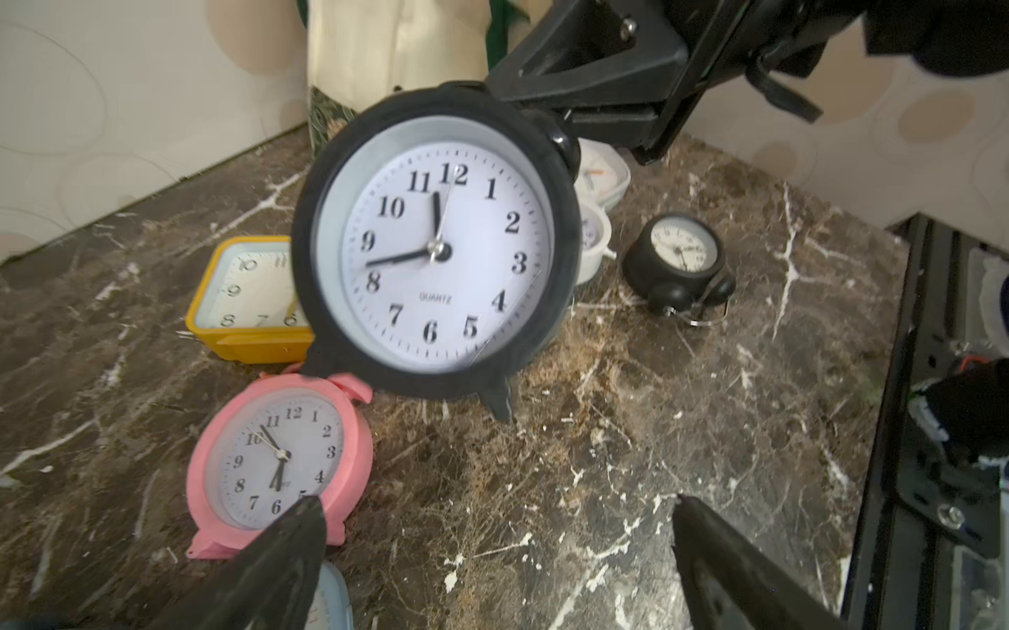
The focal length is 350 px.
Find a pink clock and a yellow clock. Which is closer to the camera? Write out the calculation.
Pink clock: at (285, 444), depth ≈ 24.8 cm
Yellow clock: at (247, 318), depth ≈ 29.4 cm
Comparison: 24.8 < 29.4
Closer: pink clock
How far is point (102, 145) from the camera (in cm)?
37.7
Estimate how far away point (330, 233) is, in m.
0.13
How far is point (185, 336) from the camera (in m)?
0.31
